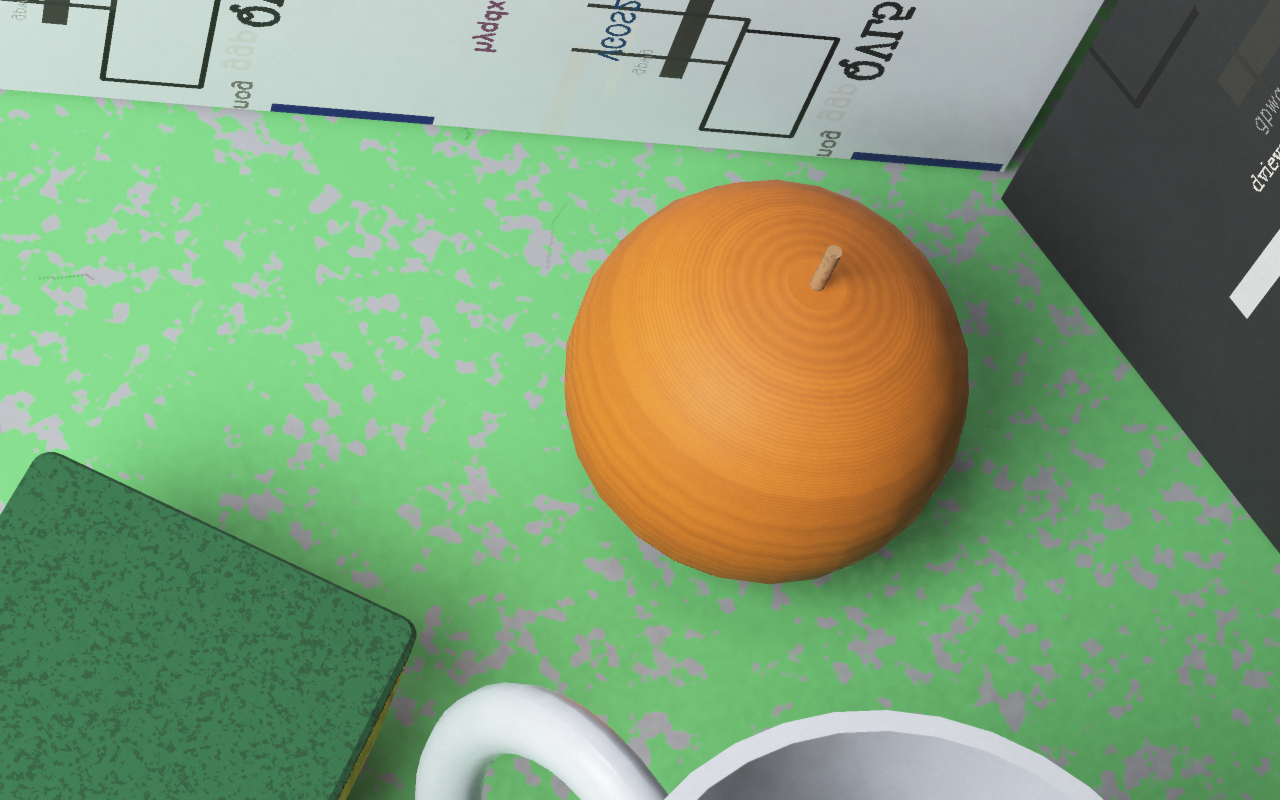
Pick the nearer of pixel x=476, y=787 and pixel x=529, y=236. Tell me briefly. Pixel x=476, y=787 is closer to the camera.
Is pixel x=812, y=461 in front of pixel x=1134, y=342, as seen from the camera? Return a boolean. True
Camera-to-pixel x=716, y=397 range? Tell me briefly. Its depth is about 20.2 in.
Does the gap between the lens and pixel x=859, y=665 exceed 40 in? Return a boolean. False
Give me the direct distance from pixel x=716, y=397 to pixel x=812, y=461. Tell me briefly. ~0.7 in
Estimate the true distance between pixel x=859, y=665 and pixel x=1134, y=342. Tell me briefly. About 3.5 in, straight-line.
What distance is there between pixel x=476, y=787 and pixel x=529, y=236? Tell me briefly. The distance is about 5.9 in.
